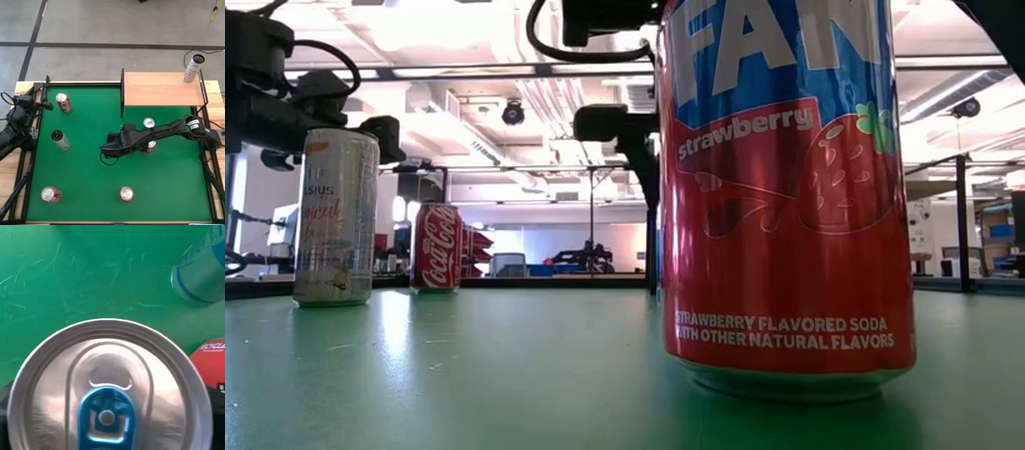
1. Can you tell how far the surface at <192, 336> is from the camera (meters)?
The depth is 0.197 meters.
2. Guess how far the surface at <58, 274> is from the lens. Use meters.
0.192 meters, roughly.
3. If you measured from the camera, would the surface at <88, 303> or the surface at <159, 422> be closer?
That's the surface at <159, 422>.
